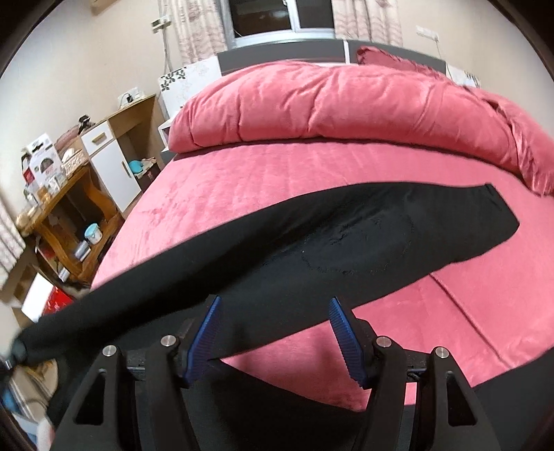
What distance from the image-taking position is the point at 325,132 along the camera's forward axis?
453 mm

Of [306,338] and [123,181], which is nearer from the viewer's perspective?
[306,338]

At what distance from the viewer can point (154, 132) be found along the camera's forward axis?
1.63m

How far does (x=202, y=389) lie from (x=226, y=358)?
0.04m

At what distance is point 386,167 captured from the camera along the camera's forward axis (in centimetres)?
37.3

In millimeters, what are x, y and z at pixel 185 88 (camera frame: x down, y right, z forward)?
(-1225, -717, 1279)

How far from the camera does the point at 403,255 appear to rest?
197 millimetres

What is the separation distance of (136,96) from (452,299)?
2.34 meters

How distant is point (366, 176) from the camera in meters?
0.36

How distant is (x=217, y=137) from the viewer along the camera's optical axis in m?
0.51

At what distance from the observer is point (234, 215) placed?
335mm

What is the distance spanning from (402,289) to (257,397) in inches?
7.34

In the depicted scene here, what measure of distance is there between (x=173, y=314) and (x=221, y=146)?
509 mm

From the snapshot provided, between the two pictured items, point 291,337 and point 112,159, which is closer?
point 291,337

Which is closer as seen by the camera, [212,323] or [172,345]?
[172,345]

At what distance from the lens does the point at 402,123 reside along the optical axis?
0.38 metres

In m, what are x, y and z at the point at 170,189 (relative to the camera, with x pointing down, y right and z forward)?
(-0.122, -0.243, 0.450)

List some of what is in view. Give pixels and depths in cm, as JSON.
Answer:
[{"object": "rolled pink duvet", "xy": [346, 104], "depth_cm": 39.3}, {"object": "bed", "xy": [242, 180], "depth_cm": 40.3}]
